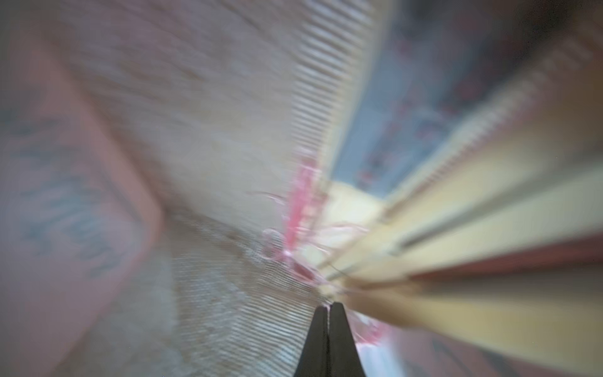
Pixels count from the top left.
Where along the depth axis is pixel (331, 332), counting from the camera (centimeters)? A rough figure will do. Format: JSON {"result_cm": 7}
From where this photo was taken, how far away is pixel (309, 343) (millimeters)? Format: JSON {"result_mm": 69}
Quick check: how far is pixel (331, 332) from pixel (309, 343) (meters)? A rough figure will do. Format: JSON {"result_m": 0.01}
